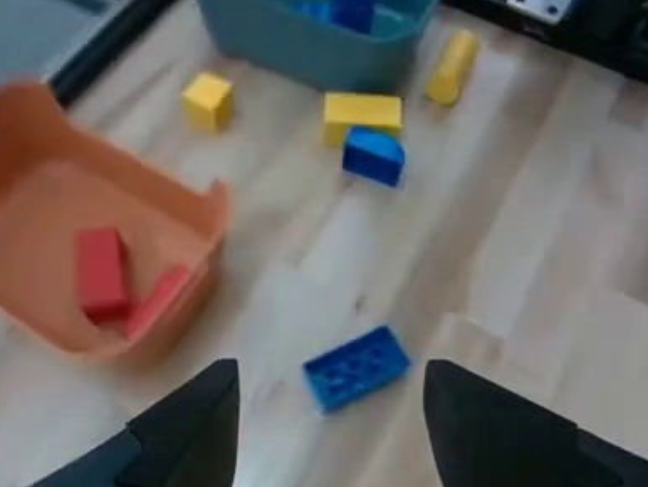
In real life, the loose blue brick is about 3 in long.
